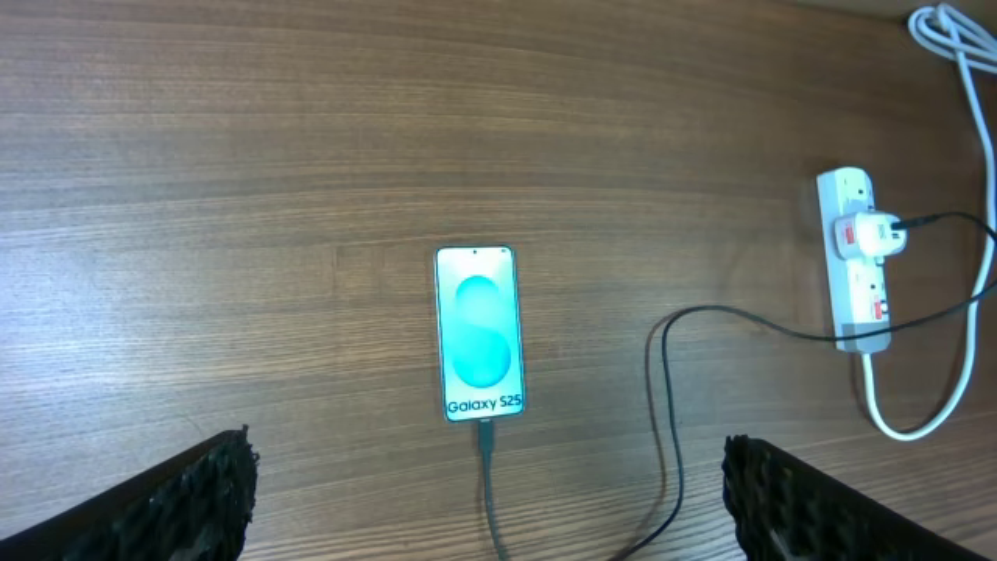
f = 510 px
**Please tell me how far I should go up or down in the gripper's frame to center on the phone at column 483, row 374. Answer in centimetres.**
18.6cm down

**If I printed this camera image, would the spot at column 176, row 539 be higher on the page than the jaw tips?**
no

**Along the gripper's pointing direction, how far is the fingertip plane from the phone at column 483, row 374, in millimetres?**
about 278mm

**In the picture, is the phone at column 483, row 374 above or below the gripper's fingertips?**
above

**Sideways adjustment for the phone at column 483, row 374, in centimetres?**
1.3cm left

